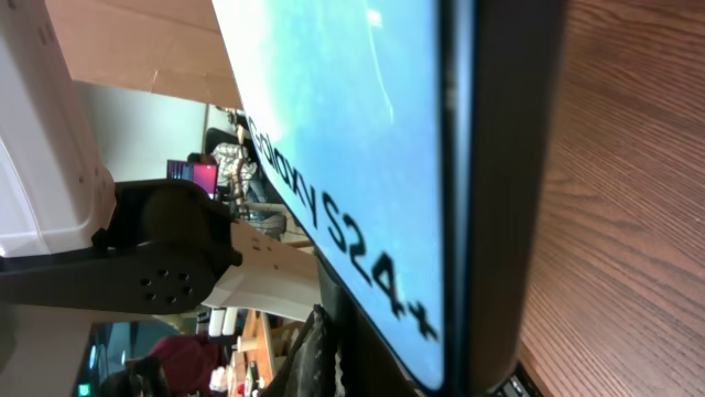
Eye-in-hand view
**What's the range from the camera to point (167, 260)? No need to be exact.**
9in.

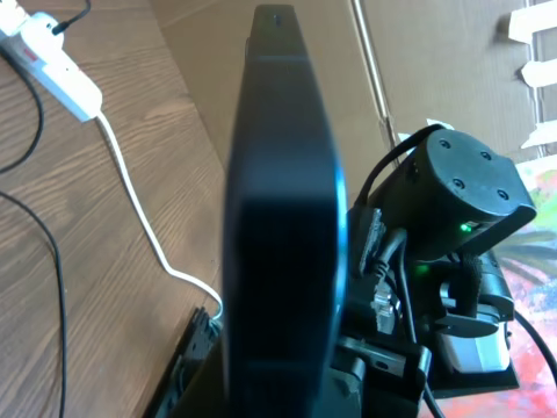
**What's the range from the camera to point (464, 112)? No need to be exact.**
34in.

